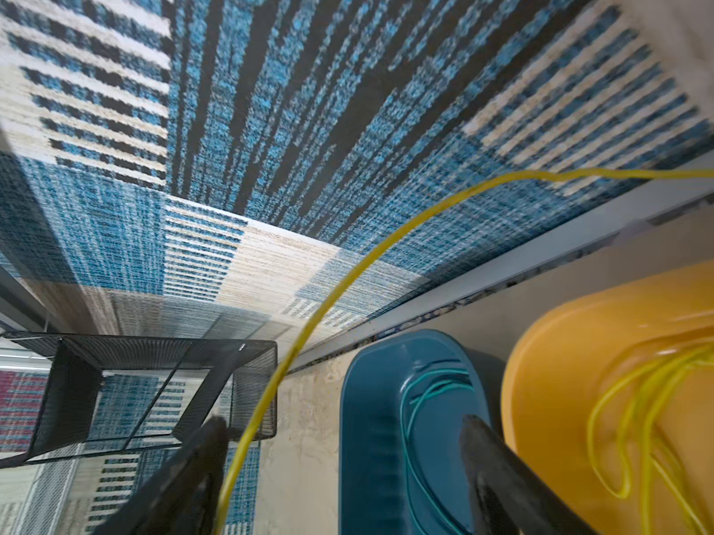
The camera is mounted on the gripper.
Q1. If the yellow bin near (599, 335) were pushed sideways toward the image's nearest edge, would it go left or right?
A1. right

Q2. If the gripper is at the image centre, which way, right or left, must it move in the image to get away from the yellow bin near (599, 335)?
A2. left

